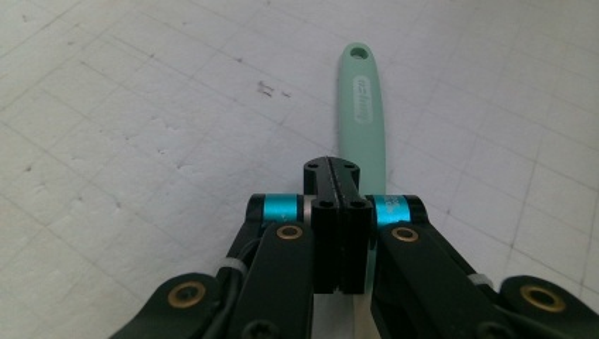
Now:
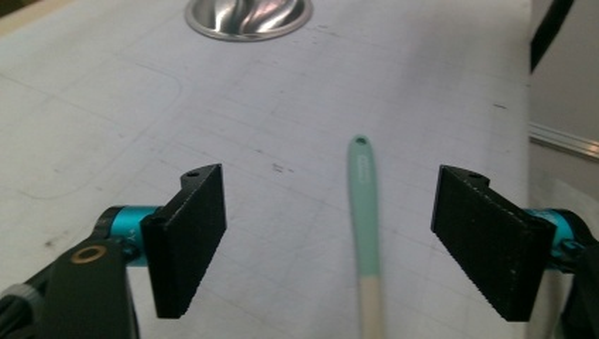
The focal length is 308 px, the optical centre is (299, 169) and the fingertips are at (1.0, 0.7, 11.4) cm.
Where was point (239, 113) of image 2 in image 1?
[216, 1]
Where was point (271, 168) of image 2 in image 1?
[256, 89]
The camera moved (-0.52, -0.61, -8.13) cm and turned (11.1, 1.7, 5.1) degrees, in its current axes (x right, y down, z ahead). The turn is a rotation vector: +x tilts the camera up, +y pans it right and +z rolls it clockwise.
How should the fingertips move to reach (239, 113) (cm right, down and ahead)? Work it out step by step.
Match in image 1: (216, 1)
Lens distortion: small
With the camera's turn undone = (216, 1) rotated by (-11.1, -1.7, -5.1) degrees = (202, 78)
Disparity in x = 202 - 239 = -37 px
Pixels from centre = 202 - 299 = -97 px
Depth = (focal length * move right - pixels from centre * move ahead) / disparity = (308 * (-0.52) - (-97) * (-8.13)) / (-37) = (-160.16 - 788.61) / (-37) = -948.77 / (-37) = 25.6 cm
Right of the camera = (x - centre x) * depth / focal length = (239 - 299) * 25.6 / 308 = -5.0 cm
Down from the camera = (y - centre y) * depth / focal length = (113 - 169) * 25.6 / 308 = -4.7 cm
From the fingertips = (right, down, depth) - fingertips = (-5.0, -4.7, 25.6) - (1.0, 0.7, 11.4) = (-6.0, -5.4, 14.2) cm
Is that point where the fingertips would close? no
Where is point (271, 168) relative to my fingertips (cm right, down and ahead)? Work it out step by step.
Match in image 1: (256, 89)
Lens distortion: small
With the camera's turn undone = (256, 89) rotated by (-11.1, -1.7, -5.1) degrees = (244, 154)
Disparity in x = 244 - 271 = -27 px
Pixels from centre = 244 - 299 = -55 px
Depth = (focal length * move right - pixels from centre * move ahead) / disparity = (308 * (-0.52) - (-55) * (-8.13)) / (-27) = (-160.16 - 447.15) / (-27) = -607.31 / (-27) = 22.5 cm
Right of the camera = (x - centre x) * depth / focal length = (271 - 299) * 22.5 / 308 = -2.0 cm
Down from the camera = (y - centre y) * depth / focal length = (168 - 169) * 22.5 / 308 = -0.1 cm
From the fingertips = (right, down, depth) - fingertips = (-2.0, -0.1, 22.5) - (1.0, 0.7, 11.4) = (-3.0, -0.8, 11.1) cm
Is that point where the fingertips would close? no
